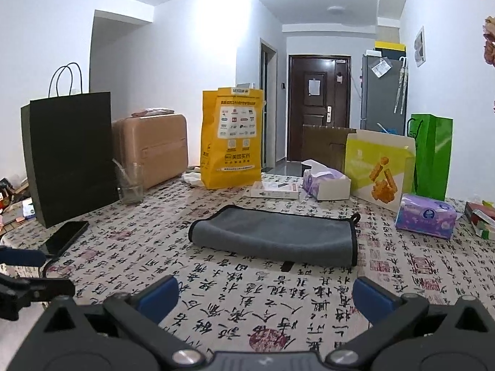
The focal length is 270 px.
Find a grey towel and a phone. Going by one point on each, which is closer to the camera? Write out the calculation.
Grey towel: at (248, 232), depth ≈ 50.2 cm
Phone: at (54, 247), depth ≈ 41.9 cm
Depths: 41.9 < 50.2
Closer to the camera: phone
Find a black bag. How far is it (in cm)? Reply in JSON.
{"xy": [66, 133], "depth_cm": 51.5}
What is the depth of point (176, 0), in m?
2.63
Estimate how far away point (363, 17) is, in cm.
325.7
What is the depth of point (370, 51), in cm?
269.5
